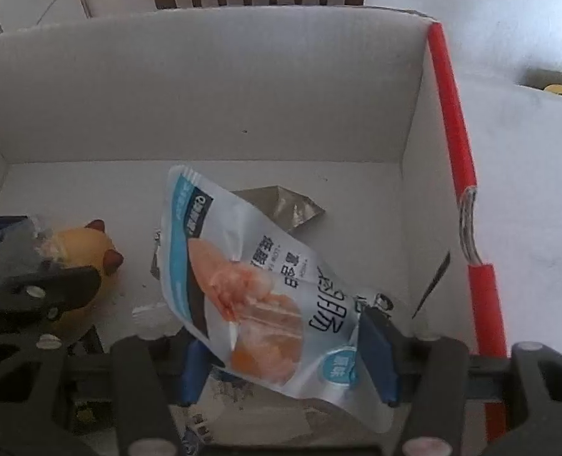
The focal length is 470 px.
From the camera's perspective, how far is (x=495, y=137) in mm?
285

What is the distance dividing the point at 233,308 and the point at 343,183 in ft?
0.535

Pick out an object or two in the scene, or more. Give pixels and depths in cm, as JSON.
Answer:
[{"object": "yellow toy", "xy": [84, 250], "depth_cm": 21.0}]

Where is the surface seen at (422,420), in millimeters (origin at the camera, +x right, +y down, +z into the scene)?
(22, 30, 66)

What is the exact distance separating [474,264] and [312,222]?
13.0 cm

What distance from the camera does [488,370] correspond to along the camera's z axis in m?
0.085

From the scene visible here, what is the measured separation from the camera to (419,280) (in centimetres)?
21.4

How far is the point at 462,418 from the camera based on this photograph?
0.215 feet

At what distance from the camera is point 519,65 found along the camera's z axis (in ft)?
3.218

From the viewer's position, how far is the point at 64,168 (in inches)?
11.24

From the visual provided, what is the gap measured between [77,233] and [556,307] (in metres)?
0.257

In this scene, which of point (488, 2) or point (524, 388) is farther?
point (488, 2)

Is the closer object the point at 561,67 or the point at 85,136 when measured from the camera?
the point at 85,136

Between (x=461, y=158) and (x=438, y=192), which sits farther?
(x=438, y=192)

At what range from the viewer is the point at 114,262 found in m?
0.219

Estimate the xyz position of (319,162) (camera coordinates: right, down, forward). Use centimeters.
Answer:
(2.3, -3.9, 27.6)

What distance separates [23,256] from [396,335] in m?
0.140

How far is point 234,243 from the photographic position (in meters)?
0.128
